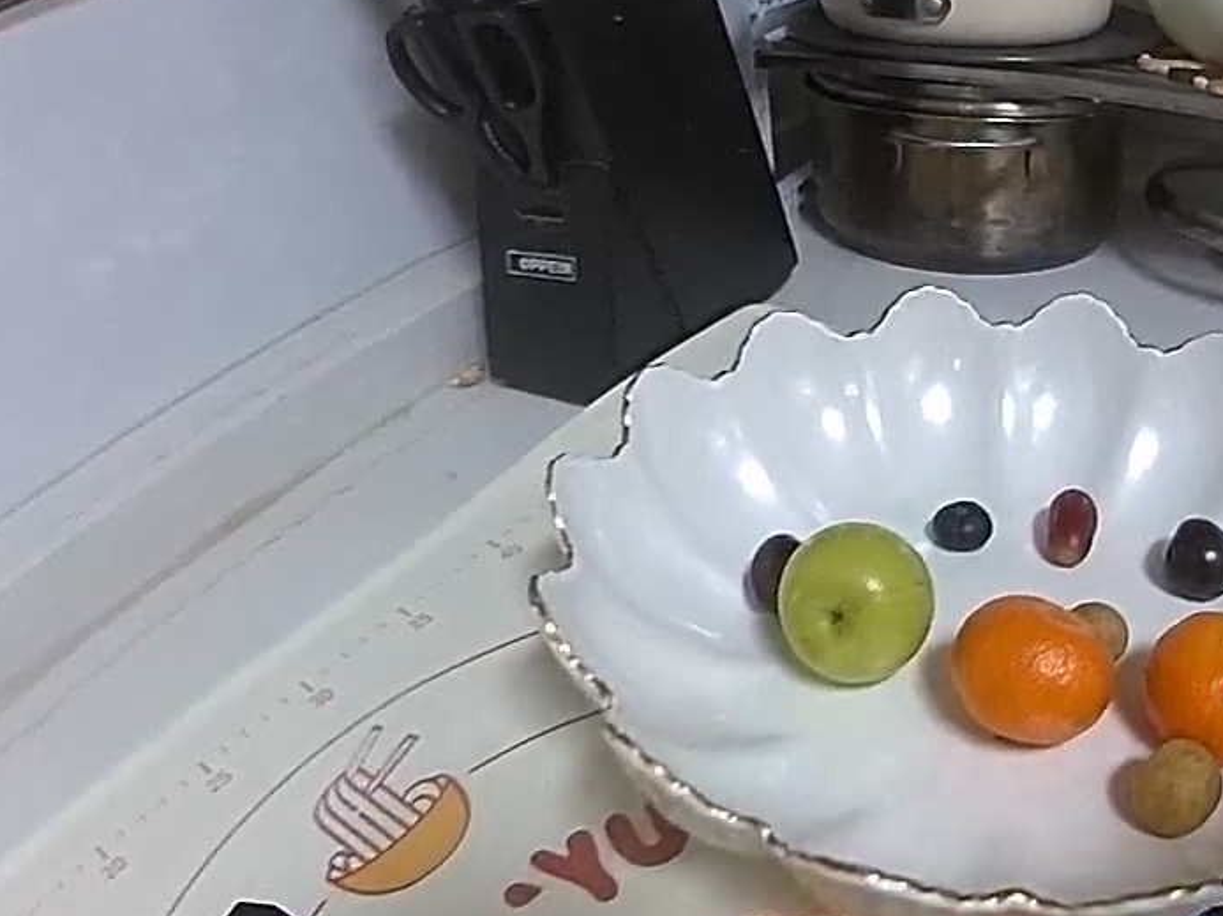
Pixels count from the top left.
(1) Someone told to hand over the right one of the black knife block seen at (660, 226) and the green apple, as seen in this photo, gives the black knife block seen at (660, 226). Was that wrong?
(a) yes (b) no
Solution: a
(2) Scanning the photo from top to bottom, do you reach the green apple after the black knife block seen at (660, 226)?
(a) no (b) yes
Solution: b
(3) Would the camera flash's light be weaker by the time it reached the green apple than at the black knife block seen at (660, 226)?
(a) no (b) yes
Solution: a
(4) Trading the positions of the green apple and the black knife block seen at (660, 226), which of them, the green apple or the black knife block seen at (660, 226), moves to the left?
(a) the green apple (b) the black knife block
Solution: a
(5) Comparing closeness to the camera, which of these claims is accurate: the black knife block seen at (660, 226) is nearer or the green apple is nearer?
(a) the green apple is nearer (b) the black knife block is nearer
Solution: a
